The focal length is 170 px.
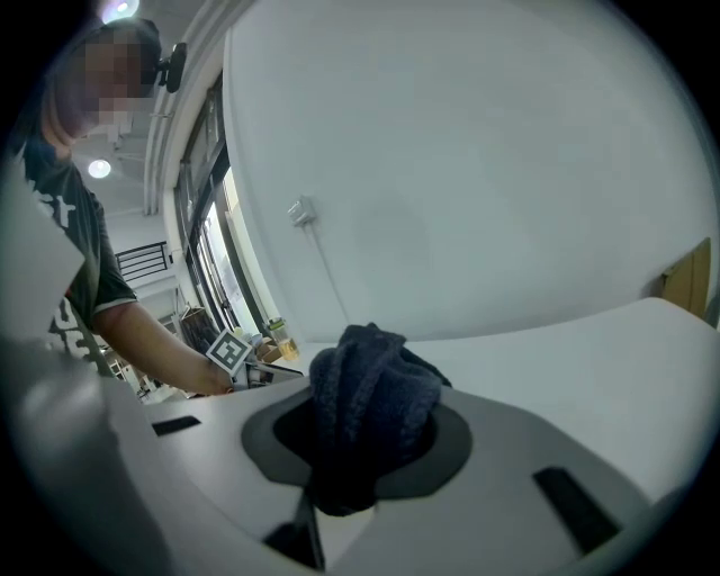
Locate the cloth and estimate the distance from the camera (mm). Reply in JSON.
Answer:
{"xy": [371, 406], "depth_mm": 67}

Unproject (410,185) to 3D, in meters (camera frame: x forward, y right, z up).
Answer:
(0.393, 0.122, 0.265)

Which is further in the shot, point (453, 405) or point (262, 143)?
point (262, 143)

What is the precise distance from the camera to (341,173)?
1.536 feet

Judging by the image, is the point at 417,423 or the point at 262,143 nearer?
the point at 417,423

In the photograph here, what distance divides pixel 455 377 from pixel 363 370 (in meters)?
0.276

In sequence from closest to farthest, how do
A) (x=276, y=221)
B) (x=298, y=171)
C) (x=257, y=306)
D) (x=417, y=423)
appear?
(x=417, y=423)
(x=298, y=171)
(x=276, y=221)
(x=257, y=306)

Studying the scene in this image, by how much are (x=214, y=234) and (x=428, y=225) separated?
232.4cm

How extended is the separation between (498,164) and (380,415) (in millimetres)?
504

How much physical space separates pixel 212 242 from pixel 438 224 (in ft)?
8.152

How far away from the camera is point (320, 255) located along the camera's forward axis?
598 millimetres

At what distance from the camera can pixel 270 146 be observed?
56.1 centimetres

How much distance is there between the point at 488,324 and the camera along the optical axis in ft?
1.283

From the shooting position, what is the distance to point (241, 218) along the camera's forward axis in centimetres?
131.7

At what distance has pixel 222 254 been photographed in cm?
157.4

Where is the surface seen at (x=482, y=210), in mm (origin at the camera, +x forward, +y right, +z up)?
(331, 279, 179)

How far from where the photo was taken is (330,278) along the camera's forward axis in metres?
0.606

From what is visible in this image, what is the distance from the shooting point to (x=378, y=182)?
42.8 centimetres
